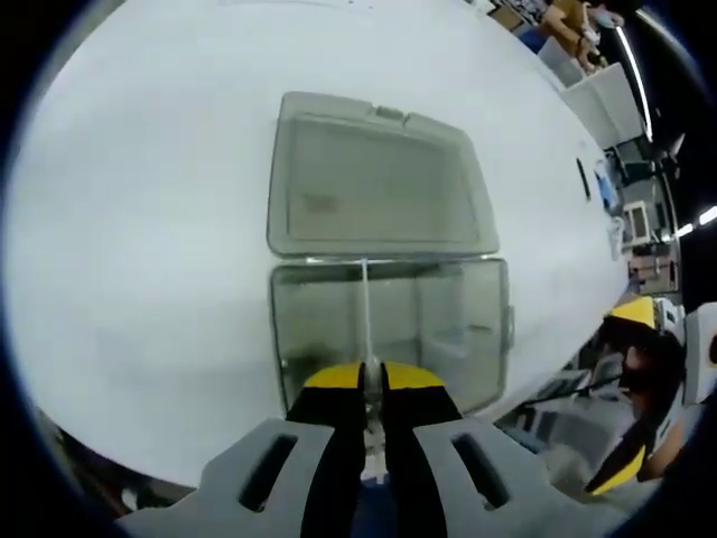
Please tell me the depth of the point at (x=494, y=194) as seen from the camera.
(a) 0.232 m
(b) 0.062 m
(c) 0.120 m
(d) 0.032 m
a
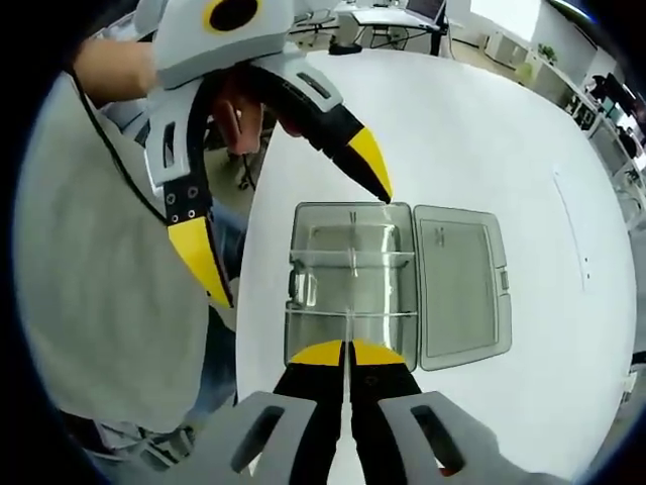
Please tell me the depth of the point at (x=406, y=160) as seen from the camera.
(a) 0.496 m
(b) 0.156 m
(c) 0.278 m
c
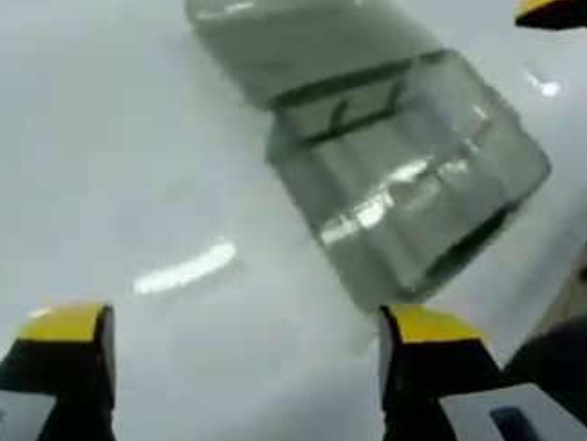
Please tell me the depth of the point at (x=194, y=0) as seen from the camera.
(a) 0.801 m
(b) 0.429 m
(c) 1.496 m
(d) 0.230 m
d
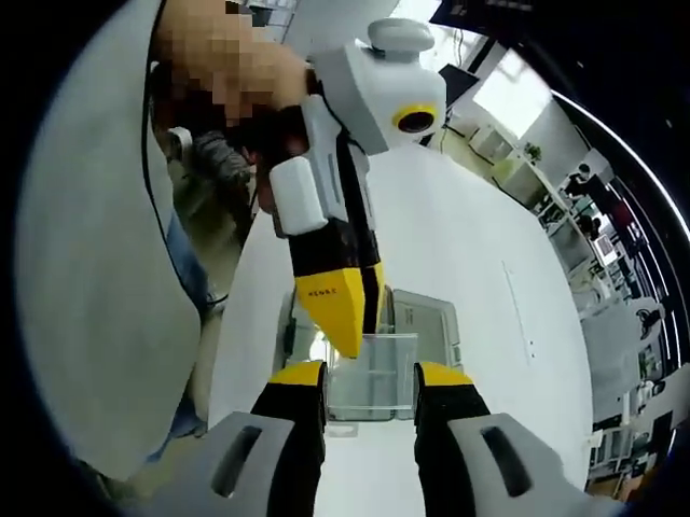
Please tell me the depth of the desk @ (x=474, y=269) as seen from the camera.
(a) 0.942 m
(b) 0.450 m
b
